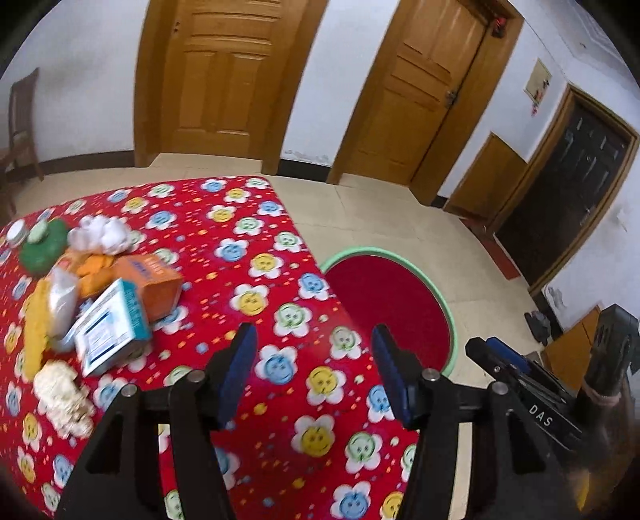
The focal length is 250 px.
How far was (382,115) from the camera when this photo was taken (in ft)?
4.941

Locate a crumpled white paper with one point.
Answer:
(100, 234)

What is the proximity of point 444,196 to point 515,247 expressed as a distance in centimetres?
101.0

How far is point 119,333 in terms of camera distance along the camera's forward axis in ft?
0.411

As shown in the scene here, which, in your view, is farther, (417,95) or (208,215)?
(417,95)

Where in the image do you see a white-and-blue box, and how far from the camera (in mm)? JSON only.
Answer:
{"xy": [112, 340], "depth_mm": 125}

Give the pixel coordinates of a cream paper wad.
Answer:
(64, 396)

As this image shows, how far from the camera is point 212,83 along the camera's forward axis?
3.640 ft

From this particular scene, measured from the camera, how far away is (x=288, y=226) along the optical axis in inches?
13.27

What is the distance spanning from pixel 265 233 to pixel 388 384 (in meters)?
0.262

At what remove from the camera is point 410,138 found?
66.65 inches

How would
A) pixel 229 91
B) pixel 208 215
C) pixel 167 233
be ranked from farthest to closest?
pixel 229 91
pixel 208 215
pixel 167 233

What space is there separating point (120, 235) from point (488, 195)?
2616 millimetres

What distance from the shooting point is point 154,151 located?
1.272 metres

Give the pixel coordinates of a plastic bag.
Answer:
(62, 304)

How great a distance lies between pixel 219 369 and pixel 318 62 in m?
1.453

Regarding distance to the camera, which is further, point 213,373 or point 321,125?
point 321,125

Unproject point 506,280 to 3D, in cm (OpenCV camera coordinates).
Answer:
(158.3, 13.0, 161.8)

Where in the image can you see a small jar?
(16, 232)

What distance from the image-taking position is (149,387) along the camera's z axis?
0.151m

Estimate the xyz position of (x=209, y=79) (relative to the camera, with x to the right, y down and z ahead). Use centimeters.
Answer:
(-66.7, -113.7, 108.5)

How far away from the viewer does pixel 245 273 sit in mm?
263

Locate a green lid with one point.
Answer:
(44,248)
